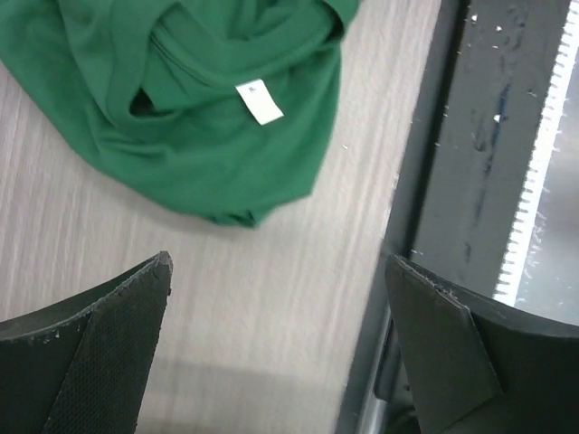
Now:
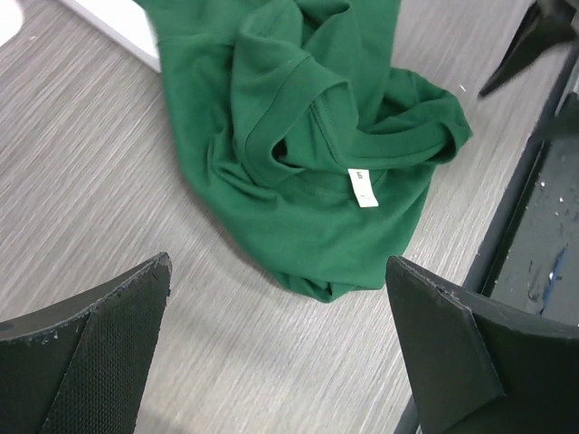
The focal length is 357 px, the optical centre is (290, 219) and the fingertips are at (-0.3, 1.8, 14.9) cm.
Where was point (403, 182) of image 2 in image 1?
[305, 76]
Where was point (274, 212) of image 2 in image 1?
[167, 164]
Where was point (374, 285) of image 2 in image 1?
[297, 195]
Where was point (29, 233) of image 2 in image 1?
out of view
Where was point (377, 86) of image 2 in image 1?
out of view
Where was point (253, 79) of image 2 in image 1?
[83, 35]
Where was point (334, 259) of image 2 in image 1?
[244, 187]
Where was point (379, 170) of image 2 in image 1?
[273, 74]
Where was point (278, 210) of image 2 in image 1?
[169, 162]
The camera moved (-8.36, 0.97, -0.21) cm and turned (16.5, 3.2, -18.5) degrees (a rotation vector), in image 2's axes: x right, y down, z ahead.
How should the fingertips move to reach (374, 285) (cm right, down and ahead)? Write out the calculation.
In image 1: (297, 195)
Lens distortion: small
Corrected for the turn = (297, 195) rotated by (-16.5, -3.2, 18.5) degrees = (268, 298)
Disparity in x = 268 - 374 = -106 px
Pixels from centre = 268 - 290 = -22 px
Depth = (focal length × move right - pixels from centre × move ahead) / disparity = (357 × (-8.36) - (-22) × (-0.21)) / (-106) = (-2984.52 - 4.62) / (-106) = -2989.14 / (-106) = 28.2 cm
Right of the camera = (x - centre x) × depth / focal length = (374 - 290) × 28.2 / 357 = 6.6 cm
Down from the camera = (y - centre y) × depth / focal length = (285 - 219) × 28.2 / 357 = 5.2 cm
From the fingertips = (right, down, depth) - fingertips = (6.6, 5.2, 28.2) - (-0.3, 1.8, 14.9) = (6.9, 3.4, 13.3) cm
Between the fingers? no
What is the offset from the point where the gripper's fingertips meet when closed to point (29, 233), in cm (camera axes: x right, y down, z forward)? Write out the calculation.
In image 1: out of view, so can't triangulate
Estimated depth ≈ 26.4 cm
Right of the camera ≈ -19.6 cm
Down from the camera ≈ 1.1 cm
From the fingertips = (right, down, depth) - fingertips = (-19.6, 1.1, 26.4) - (-0.3, 1.8, 14.9) = (-19.3, -0.7, 11.5) cm
Between the fingers? no
